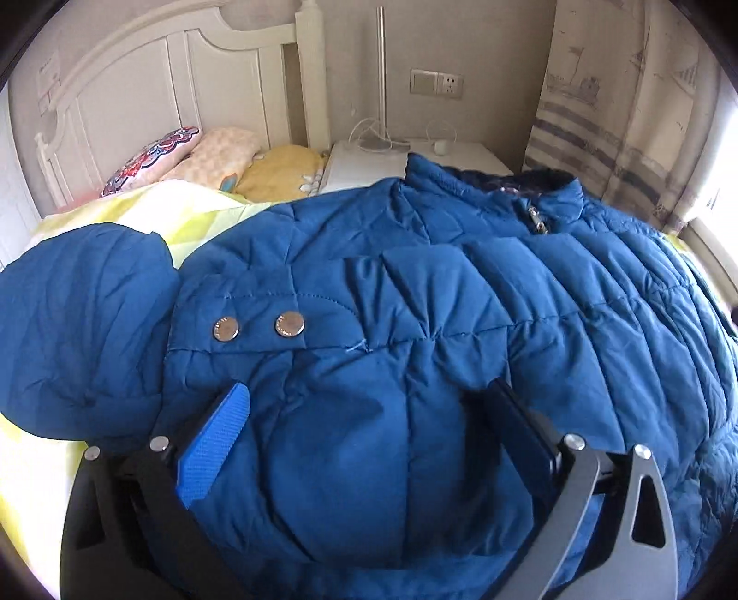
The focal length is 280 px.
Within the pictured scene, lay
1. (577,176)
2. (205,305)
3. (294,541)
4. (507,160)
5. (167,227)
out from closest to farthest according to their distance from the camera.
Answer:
(294,541) < (205,305) < (167,227) < (577,176) < (507,160)

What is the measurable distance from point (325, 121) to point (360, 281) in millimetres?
796

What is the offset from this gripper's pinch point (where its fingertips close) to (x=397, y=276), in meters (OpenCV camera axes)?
(0.014, -0.047, 0.003)

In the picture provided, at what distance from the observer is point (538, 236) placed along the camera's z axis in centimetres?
16.9

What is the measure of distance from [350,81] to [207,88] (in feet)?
1.46

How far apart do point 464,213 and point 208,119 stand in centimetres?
89.7

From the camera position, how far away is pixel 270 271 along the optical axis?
0.14m

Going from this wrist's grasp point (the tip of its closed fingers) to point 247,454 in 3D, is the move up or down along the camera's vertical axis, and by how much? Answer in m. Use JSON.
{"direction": "down", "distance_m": 0.020}

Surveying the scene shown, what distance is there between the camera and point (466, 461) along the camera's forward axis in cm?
8.8

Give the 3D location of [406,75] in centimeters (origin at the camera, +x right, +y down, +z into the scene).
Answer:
(11.4, -66.9, 63.7)

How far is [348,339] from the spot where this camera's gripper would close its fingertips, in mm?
28

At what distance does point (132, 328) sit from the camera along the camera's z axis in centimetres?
10.6

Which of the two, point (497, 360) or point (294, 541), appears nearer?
point (294, 541)

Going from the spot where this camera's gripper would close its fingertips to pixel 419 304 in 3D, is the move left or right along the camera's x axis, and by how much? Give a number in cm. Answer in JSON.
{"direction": "right", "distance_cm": 2.3}

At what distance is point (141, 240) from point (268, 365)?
0.399ft

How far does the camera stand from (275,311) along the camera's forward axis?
0.12m

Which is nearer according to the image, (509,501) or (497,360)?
(509,501)

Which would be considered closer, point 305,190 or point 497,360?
point 497,360

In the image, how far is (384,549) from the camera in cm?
6.8

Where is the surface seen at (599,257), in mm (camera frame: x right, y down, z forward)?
(161, -32, 148)

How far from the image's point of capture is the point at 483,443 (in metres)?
0.09

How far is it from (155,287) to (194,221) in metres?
0.14

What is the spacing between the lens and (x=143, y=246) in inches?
5.12

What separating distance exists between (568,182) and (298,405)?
0.964 ft

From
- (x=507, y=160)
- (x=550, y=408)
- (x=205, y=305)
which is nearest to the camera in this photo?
(x=550, y=408)

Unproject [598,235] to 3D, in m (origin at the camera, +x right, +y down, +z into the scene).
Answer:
(0.185, -0.055, 0.169)

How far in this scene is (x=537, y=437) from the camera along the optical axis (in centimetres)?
6.7
